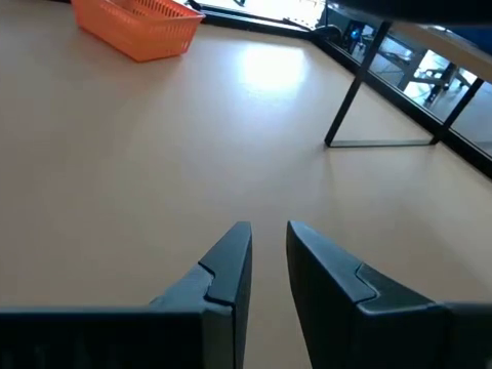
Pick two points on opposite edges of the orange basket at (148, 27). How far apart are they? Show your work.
Physical span ≈ 13.8 cm
Edges: (88, 30), (195, 30)
Apparent span = 195 - 88 = 107 px
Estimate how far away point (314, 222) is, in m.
0.283
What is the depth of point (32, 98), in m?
0.300
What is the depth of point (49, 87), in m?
0.320
